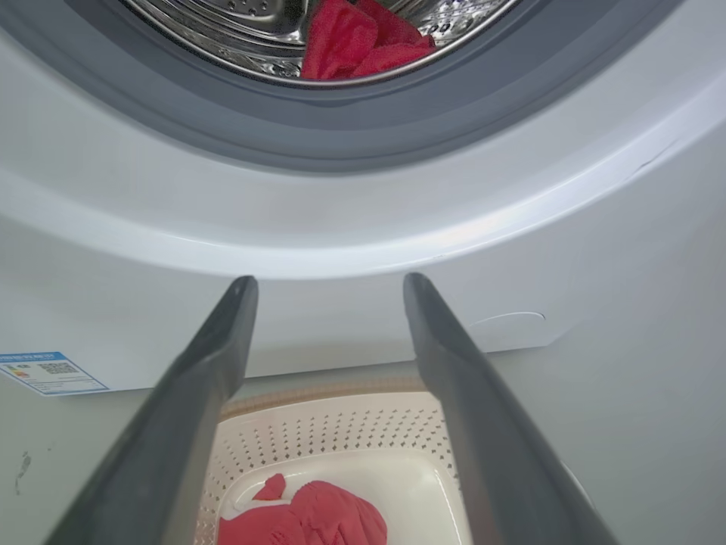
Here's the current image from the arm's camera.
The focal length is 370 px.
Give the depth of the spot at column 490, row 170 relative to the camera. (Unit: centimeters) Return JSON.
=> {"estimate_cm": 25}
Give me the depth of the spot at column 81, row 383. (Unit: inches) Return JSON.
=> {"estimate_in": 14}
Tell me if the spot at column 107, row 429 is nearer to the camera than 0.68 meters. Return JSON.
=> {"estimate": true}
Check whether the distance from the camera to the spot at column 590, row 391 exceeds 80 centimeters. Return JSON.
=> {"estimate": false}
